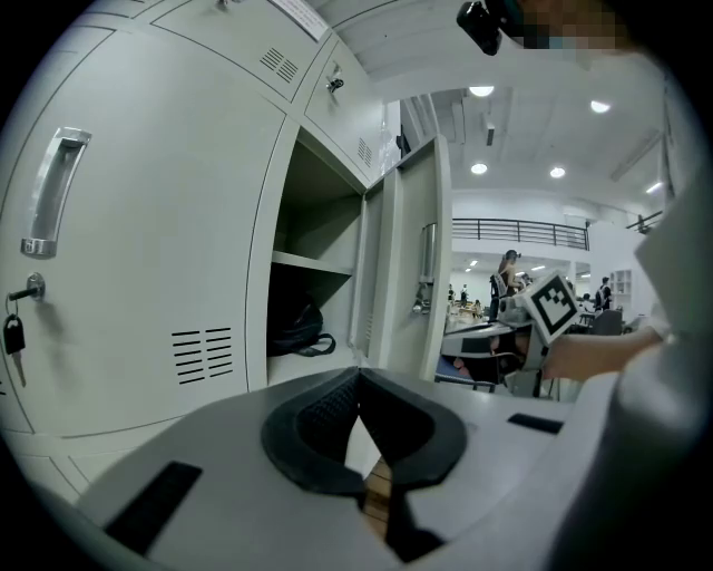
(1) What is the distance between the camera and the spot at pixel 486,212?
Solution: About 456.8 centimeters from the camera.
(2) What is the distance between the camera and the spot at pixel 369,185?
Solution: About 42.1 centimeters from the camera.
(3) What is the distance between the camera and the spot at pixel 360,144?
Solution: About 36.3 centimeters from the camera.
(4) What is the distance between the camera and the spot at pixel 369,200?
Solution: About 42.8 centimeters from the camera.
